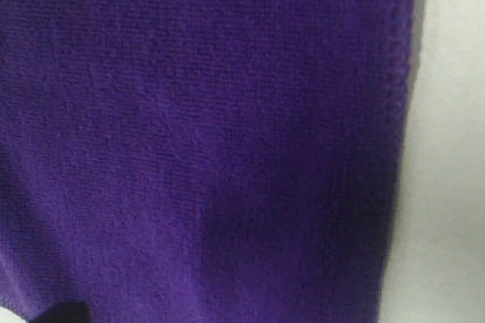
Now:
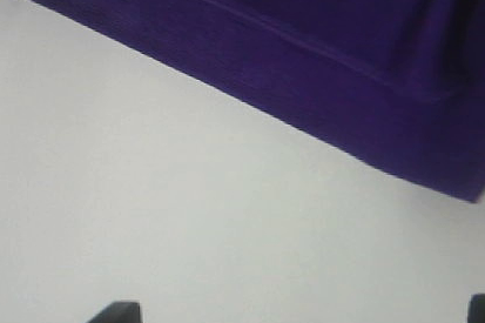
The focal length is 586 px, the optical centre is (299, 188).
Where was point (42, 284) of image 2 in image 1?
out of view
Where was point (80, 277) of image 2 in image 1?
out of view
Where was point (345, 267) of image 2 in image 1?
out of view
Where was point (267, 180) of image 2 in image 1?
out of view
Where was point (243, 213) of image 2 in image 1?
out of view
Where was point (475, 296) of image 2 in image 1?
on the gripper
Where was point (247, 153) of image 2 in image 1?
out of view
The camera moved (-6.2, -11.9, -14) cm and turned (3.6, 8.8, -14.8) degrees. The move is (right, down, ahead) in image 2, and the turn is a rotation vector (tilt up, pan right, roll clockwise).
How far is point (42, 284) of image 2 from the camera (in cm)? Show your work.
In image 1: out of view, so can't triangulate
Depth ≈ 32.8 cm
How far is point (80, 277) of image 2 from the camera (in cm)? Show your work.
In image 1: out of view, so can't triangulate
Depth ≈ 31.9 cm
